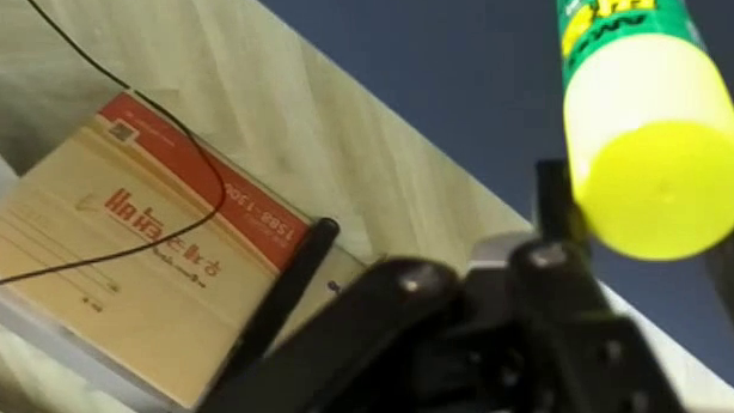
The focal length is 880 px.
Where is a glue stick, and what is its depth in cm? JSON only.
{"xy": [659, 168], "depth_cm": 14.1}
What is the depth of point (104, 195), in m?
1.45
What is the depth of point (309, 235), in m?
1.63
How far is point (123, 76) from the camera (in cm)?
157.7
